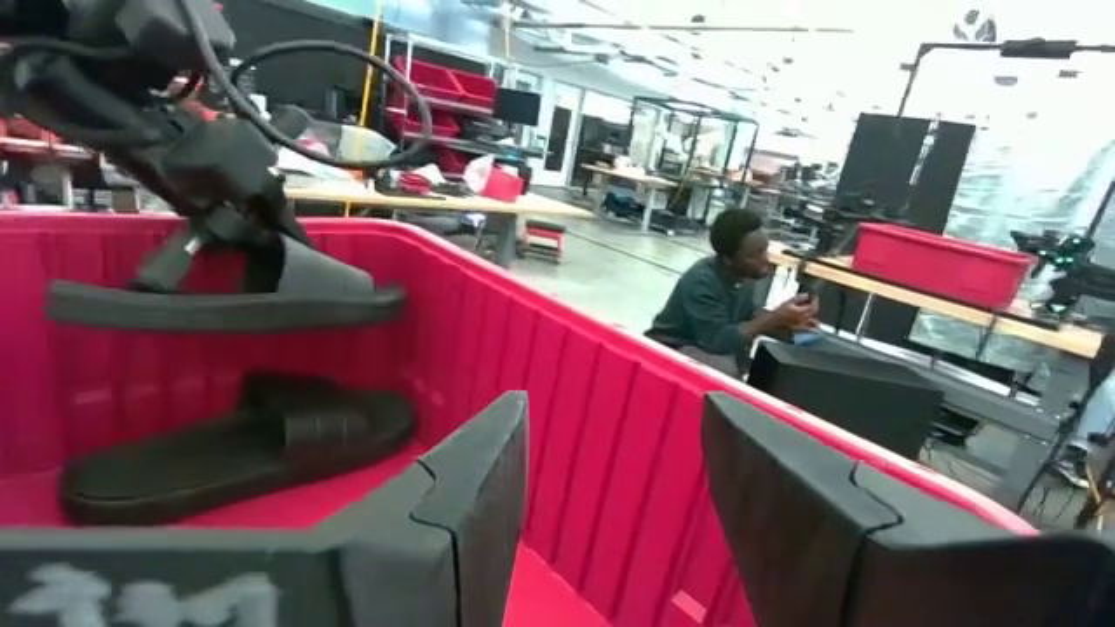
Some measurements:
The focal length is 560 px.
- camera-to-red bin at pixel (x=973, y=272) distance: 7 ft
